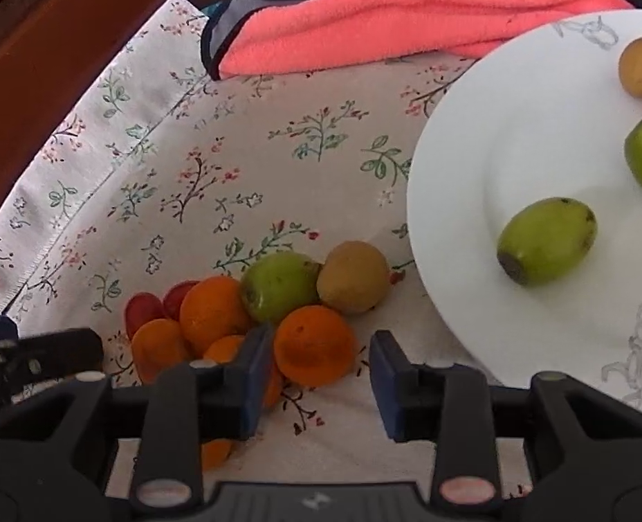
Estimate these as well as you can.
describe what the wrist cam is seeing A black gripper is over a table with a pile of oranges and other fruit on a patterned cloth, next to a white plate holding some more fruit and a coral-pink cloth at the top.
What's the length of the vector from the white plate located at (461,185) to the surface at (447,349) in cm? Approximately 6.8 centimetres
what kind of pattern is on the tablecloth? It has small sprigs of green leaves and reddish flowers on a pale background.
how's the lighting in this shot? It's fairly dim and soft, but the main objects are still easy to make out.
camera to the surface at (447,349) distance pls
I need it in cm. Approximately 17.9 centimetres
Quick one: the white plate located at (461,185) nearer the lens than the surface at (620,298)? Nope
